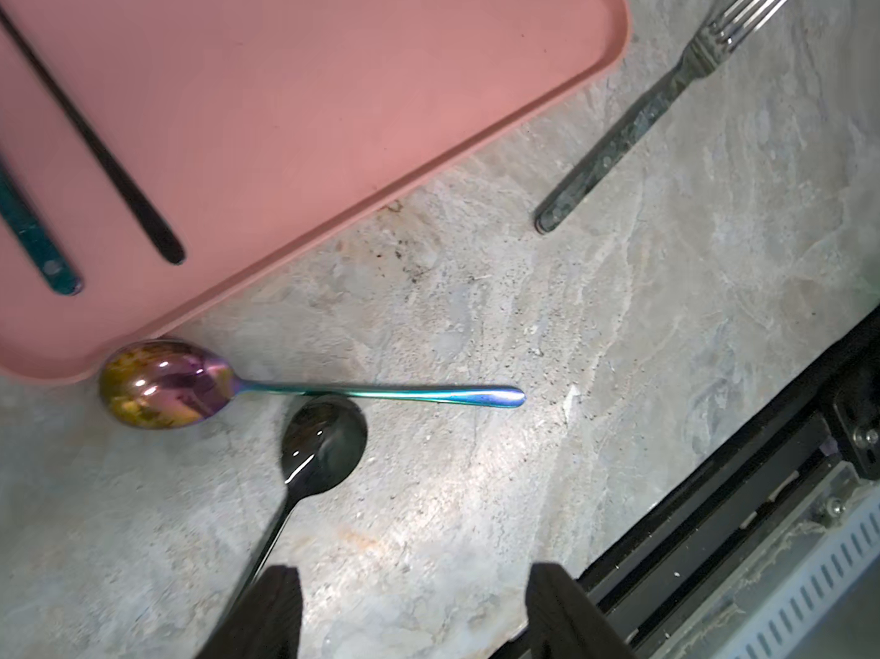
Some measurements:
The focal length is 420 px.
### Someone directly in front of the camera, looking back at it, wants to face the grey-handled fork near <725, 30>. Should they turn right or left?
left

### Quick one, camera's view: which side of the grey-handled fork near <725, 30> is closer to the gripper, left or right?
left

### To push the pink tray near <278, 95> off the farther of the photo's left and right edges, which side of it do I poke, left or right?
left

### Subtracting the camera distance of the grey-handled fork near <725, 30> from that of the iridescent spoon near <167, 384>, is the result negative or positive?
negative

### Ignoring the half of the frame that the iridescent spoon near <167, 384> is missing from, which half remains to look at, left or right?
left

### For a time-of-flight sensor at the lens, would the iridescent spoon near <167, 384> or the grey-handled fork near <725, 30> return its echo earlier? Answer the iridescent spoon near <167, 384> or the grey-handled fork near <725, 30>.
the iridescent spoon

